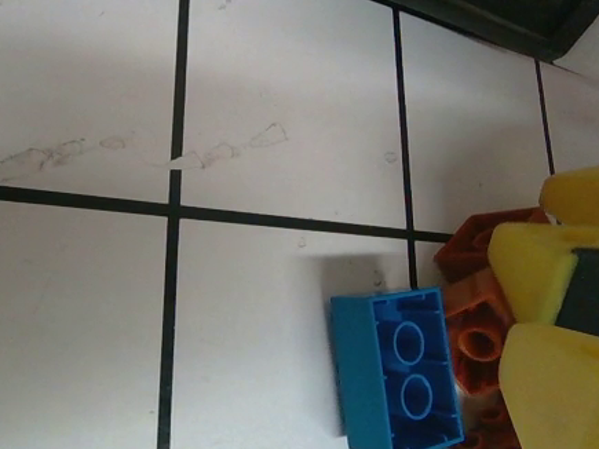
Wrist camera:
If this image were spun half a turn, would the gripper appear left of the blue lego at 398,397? no
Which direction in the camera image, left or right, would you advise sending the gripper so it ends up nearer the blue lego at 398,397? right
